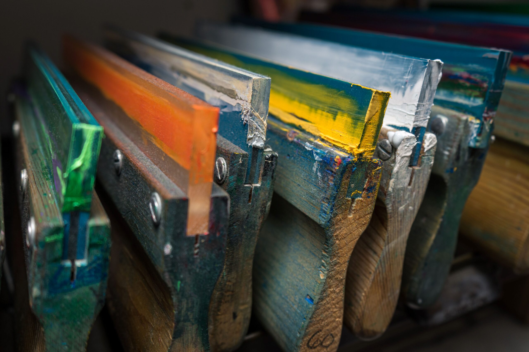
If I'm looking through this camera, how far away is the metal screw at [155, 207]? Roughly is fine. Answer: around 20 cm
